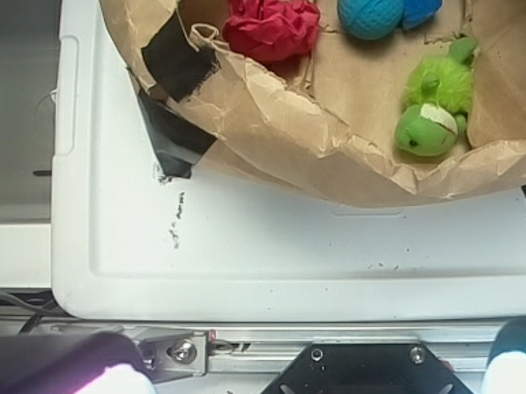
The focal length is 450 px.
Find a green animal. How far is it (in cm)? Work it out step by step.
Pixel: (437, 98)
Endpoints: (425, 156), (446, 56)
Span in the image = sqrt((446 - 425)^2 + (156 - 56)^2) = 102 px
Actual span ≈ 5.9 cm
Depth = focal length * actual span / span in the image = 450 * 5.9 / 102 = 26.0 cm
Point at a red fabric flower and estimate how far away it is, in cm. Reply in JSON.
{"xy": [269, 30], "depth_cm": 24.1}
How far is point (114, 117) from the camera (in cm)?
29.4
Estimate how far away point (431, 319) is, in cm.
27.9
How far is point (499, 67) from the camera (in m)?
0.288
